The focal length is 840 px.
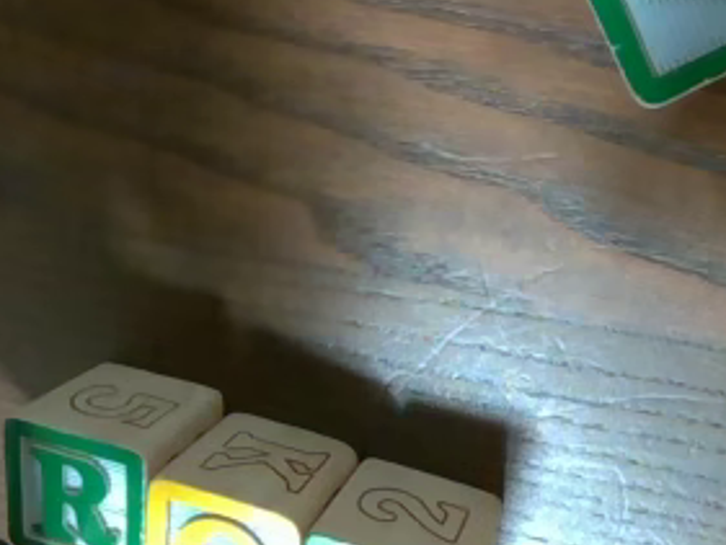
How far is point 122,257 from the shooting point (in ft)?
0.591

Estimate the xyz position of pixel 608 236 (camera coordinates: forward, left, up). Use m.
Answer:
(0.145, -0.043, 0.006)

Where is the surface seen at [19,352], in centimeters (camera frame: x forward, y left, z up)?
(19.6, 7.6, -1.8)

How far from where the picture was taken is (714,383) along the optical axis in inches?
5.67

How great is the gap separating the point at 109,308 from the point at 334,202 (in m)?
0.058

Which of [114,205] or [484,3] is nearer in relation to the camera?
[484,3]

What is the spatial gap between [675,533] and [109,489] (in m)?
0.107

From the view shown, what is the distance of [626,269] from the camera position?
145mm

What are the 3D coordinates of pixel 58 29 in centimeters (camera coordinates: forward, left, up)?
(17.3, 5.8, 4.6)

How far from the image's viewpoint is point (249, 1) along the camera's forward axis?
0.517 feet

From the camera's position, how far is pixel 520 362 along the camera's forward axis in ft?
0.511

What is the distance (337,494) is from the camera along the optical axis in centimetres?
15.9

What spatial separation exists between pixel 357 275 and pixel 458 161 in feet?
0.097

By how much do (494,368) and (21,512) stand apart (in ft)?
0.313

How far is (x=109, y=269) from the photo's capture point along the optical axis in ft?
0.598

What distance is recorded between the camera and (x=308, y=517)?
14.9 cm

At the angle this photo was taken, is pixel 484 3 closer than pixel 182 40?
Yes

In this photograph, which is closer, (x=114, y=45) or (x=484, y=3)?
(x=484, y=3)

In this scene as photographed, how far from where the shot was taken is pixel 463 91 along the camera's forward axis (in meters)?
0.148

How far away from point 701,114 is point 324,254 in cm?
7.3

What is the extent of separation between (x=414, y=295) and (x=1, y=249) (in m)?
0.093
